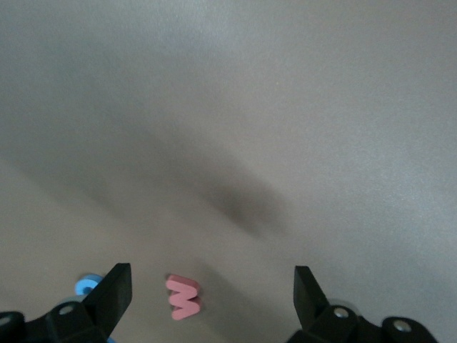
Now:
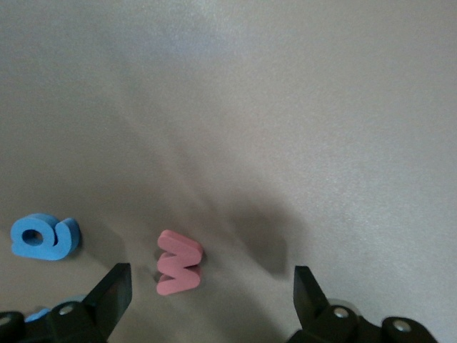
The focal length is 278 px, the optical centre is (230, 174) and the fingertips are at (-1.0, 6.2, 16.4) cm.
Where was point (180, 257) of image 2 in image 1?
[183, 293]
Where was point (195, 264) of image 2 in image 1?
[194, 297]
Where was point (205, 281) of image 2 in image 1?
[205, 306]
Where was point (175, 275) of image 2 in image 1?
[181, 305]
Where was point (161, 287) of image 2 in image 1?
[174, 315]
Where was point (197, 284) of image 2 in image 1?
[198, 310]
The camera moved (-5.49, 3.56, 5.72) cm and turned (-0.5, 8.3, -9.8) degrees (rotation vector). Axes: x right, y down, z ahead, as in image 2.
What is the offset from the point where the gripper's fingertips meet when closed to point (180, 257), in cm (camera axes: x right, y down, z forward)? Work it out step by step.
In image 1: (183, 293)
Lens distortion: small
Without the rotation = (183, 293) rotated by (0.5, -8.3, 9.8) degrees = (120, 281)
Shift in x = 120 - 180 = -60 px
Pixels from centre = 120 - 230 = -110 px
Depth = (focal length · move right - pixels from centre · move ahead) / shift = (278 · (-5.49) - (-110) · 5.72) / (-60) = (-1526.22 - (-629.2)) / (-60) = -897.02 / (-60) = 15.0 cm
Right of the camera = (x - centre x) · depth / focal length = (180 - 230) · 15.0 / 278 = -2.7 cm
Down from the camera = (y - centre y) · depth / focal length = (257 - 174) · 15.0 / 278 = 4.5 cm
Offset = (right, down, depth) - fingertips = (-2.7, 4.5, 15.0) - (-1.0, 6.2, 16.4) = (-1.7, -1.7, -1.4) cm
Between the fingers? no
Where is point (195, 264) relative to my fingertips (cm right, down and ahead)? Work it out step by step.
In image 1: (194, 297)
Lens distortion: small
Without the rotation = (194, 297) rotated by (0.5, -8.3, 9.8) degrees = (131, 287)
Shift in x = 131 - 195 = -64 px
Pixels from centre = 131 - 230 = -99 px
Depth = (focal length · move right - pixels from centre · move ahead) / shift = (278 · (-5.49) - (-99) · 5.72) / (-64) = (-1526.22 - (-566.28)) / (-64) = -959.94 / (-64) = 15.0 cm
Right of the camera = (x - centre x) · depth / focal length = (195 - 230) · 15.0 / 278 = -1.9 cm
Down from the camera = (y - centre y) · depth / focal length = (264 - 174) · 15.0 / 278 = 4.9 cm
Offset = (right, down, depth) - fingertips = (-1.9, 4.9, 15.0) - (-1.0, 6.2, 16.4) = (-0.9, -1.3, -1.4) cm
Between the fingers? maybe
